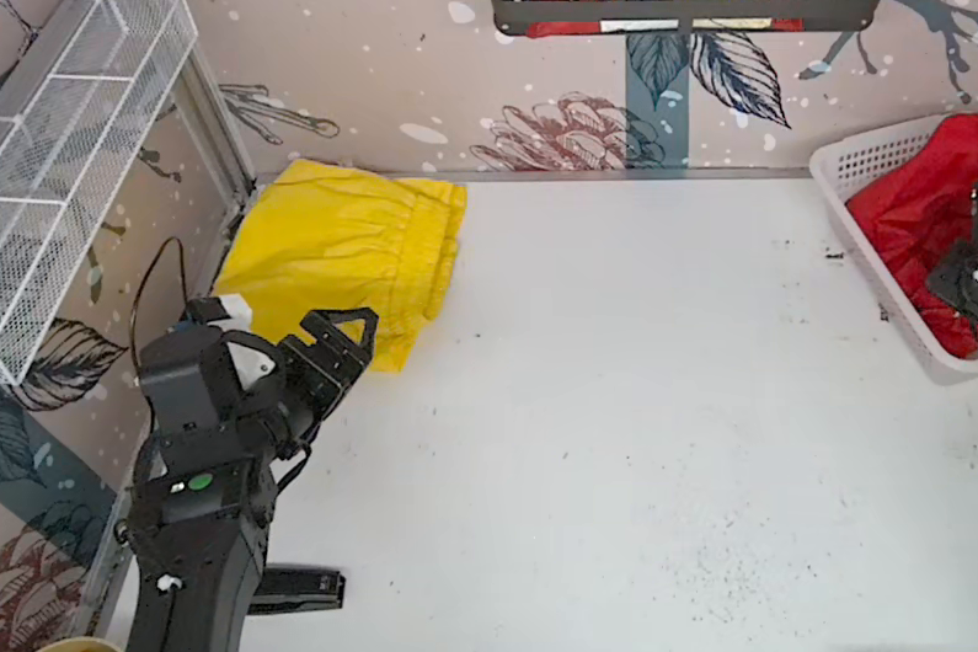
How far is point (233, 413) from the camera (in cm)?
65.2
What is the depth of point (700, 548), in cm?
89.9
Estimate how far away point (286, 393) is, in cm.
72.0
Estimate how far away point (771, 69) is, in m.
1.186
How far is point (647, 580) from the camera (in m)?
0.880
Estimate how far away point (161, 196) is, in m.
1.140
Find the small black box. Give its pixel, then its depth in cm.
(321, 588), 84.1 cm
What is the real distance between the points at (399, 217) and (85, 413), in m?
0.403
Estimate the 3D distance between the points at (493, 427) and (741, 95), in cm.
55.9
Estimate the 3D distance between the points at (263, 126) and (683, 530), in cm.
78.7
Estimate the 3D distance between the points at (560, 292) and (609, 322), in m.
0.073
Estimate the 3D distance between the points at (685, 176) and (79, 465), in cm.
81.6
